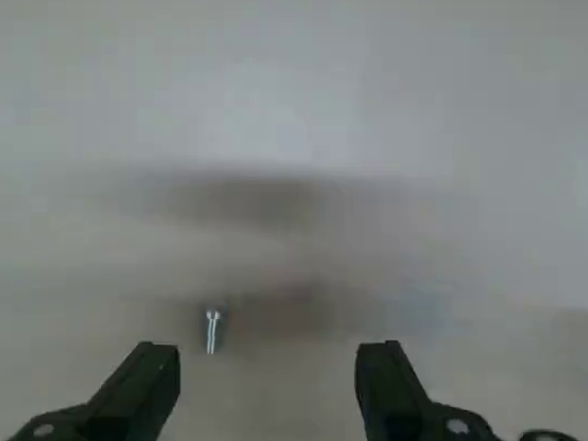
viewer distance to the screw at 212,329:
266 millimetres
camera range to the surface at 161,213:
256 millimetres
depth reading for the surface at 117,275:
259 millimetres
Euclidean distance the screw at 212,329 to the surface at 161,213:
78 millimetres
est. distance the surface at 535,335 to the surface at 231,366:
200 millimetres
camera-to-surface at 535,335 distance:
277 millimetres
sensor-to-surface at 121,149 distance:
250 millimetres
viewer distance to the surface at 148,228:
257 millimetres
